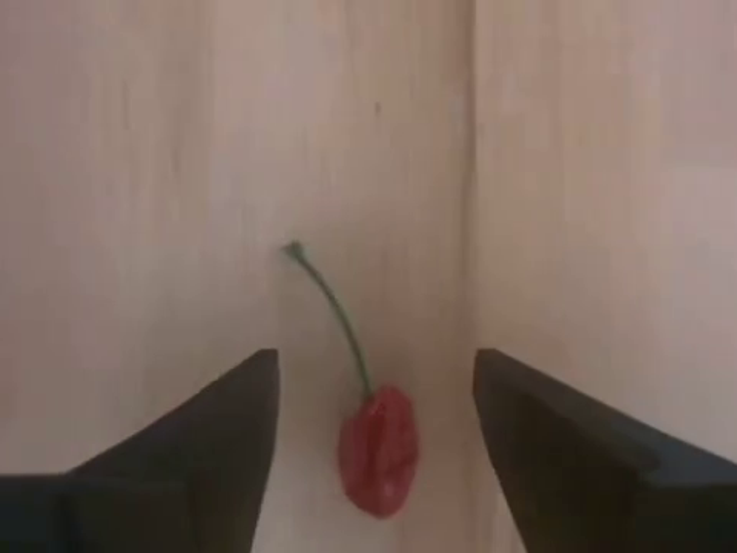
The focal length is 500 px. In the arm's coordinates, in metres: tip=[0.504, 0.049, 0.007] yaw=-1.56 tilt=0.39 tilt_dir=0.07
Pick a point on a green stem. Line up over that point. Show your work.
Green stem: pixel (344, 321)
Spot straight below the gripper: (380, 357)
Offset right in the picture: about -0.009 m
Offset up in the picture: about 0.008 m
Picture right, in the arm's axes = (cos(yaw), sin(yaw)) = (cos(-1.56), sin(-1.56)) = (0.011, -1.000)
Picture up, in the arm's axes = (-sin(yaw), cos(yaw)) = (1.000, 0.011)
Move = offset right * picture right + offset up * picture up = -0.009 * (0.011, -1.000) + 0.008 * (1.000, 0.011) = (0.008, 0.009) m
New position = tip + move = (0.504, 0.049) + (0.008, 0.009) = (0.512, 0.058) m
Length of the move = sqrt(0.008^2 + 0.009^2) = 0.012 m
Lined up before the move (within 0.02 m)? 0.012 < 0.02, so yes
